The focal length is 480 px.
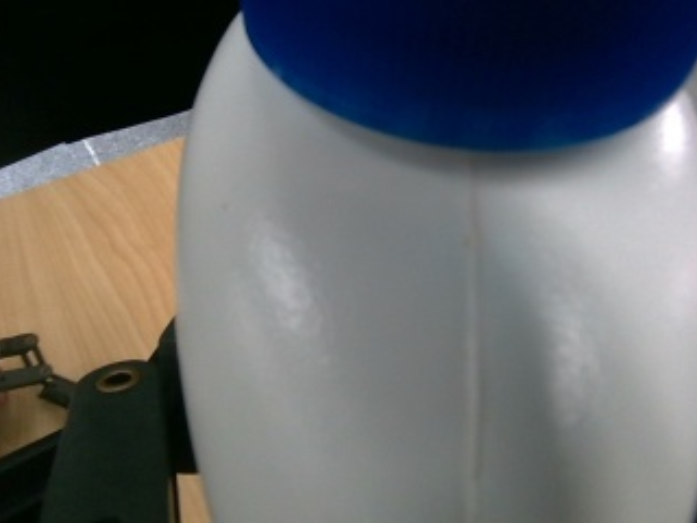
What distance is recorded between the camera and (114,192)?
468 millimetres

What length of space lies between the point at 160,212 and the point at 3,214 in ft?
0.488

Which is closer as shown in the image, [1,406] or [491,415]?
[491,415]

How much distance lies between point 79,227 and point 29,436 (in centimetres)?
19.6

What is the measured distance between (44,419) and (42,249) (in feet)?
0.541

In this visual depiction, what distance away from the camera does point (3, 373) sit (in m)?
0.286

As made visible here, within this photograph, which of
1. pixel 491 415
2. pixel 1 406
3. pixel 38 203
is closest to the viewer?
pixel 491 415

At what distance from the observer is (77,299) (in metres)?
0.389

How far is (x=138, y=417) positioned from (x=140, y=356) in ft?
1.053

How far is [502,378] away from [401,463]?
0.015 meters

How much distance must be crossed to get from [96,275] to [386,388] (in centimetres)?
41.4

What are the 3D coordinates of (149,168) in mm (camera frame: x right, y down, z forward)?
(-208, -97, 491)

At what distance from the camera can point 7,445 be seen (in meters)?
0.316

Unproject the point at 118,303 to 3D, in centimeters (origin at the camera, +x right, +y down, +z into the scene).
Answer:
(-19.0, 3.5, 38.8)

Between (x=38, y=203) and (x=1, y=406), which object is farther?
(x=38, y=203)

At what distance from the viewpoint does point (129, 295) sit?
39.4 centimetres

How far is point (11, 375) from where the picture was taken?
289 mm

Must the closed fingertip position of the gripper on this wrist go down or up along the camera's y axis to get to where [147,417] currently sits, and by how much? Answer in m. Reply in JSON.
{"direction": "down", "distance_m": 0.017}

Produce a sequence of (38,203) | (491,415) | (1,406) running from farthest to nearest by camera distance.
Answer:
(38,203)
(1,406)
(491,415)

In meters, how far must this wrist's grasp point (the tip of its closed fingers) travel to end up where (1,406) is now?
0.351

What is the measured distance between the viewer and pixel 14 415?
329mm

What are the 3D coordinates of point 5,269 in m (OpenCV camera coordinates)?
(-0.299, 0.007, 0.407)

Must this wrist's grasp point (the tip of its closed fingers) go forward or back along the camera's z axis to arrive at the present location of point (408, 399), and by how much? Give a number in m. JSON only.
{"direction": "back", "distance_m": 0.056}

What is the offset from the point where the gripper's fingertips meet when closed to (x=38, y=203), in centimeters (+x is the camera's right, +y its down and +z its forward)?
(-31.0, -6.3, 34.3)

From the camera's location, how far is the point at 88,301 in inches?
15.31

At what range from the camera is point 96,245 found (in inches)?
16.77
